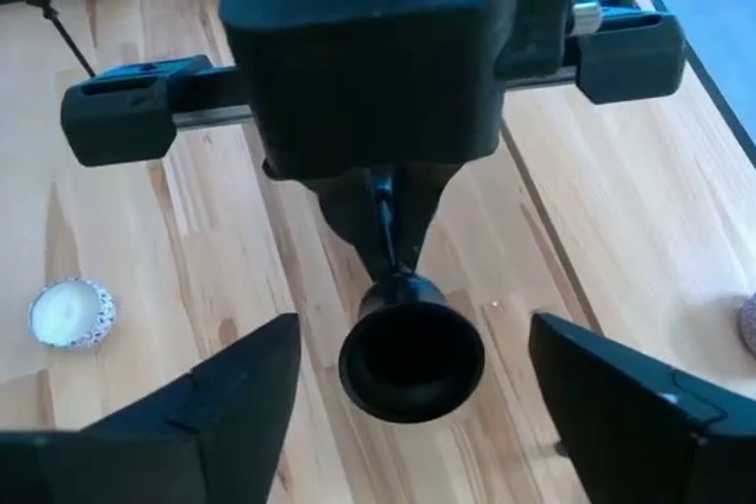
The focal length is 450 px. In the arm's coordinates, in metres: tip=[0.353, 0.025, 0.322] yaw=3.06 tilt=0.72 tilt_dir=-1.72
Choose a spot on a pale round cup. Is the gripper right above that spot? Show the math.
Pale round cup: at (72, 314)
Where the gripper would land: (416, 339)
Offset right in the picture ≈ -0.261 m
Offset up in the picture ≈ 0.065 m
Picture right, in the arm's axes = (cos(yaw), sin(yaw)) = (cos(3.06), sin(3.06)) = (-0.997, 0.082)
Picture up, in the arm's axes = (-sin(yaw), cos(yaw)) = (-0.082, -0.997)
Move = offset right × picture right + offset up × picture up = -0.261 × (-0.997, 0.082) + 0.065 × (-0.082, -0.997) = (0.255, -0.086) m
Target = tip + move = (0.353, 0.025) + (0.255, -0.086) = (0.608, -0.061) m
Length of the move = √(0.255² + (-0.086)²) = 0.269 m
Lined up (within 0.02 m)? 0.269 ≥ 0.02, so no
